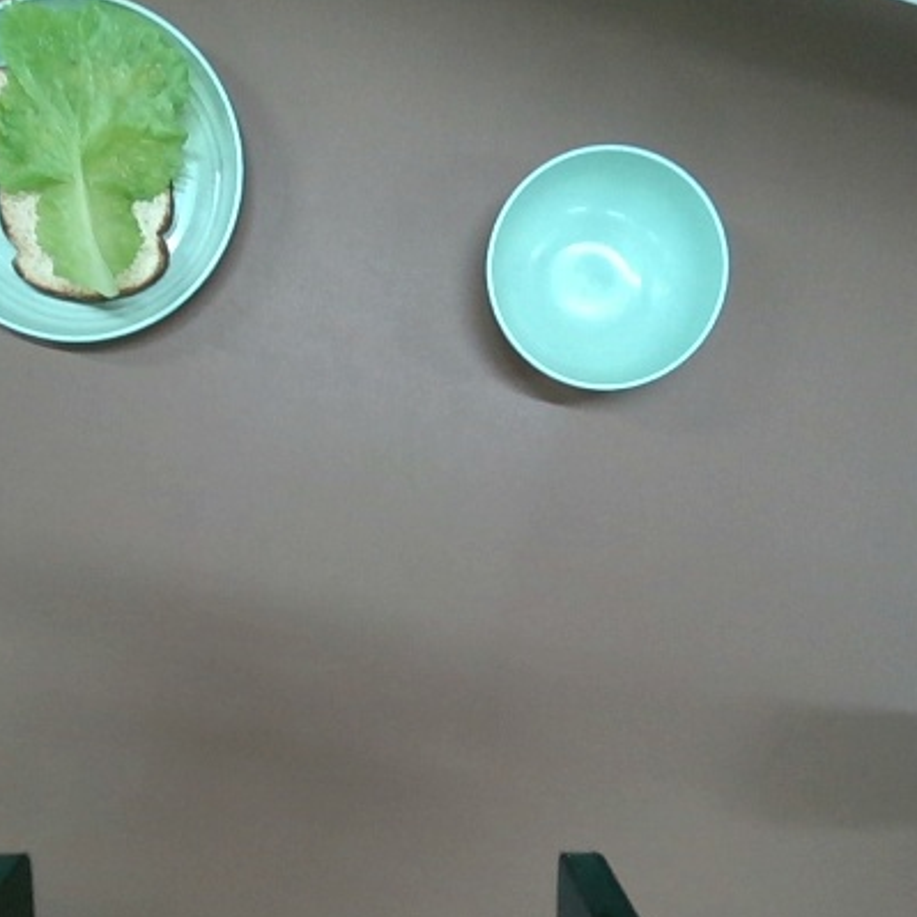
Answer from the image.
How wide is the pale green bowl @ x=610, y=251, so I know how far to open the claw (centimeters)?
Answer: The pale green bowl @ x=610, y=251: about 13 centimeters.
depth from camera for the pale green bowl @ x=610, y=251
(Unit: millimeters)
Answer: 528 millimeters.
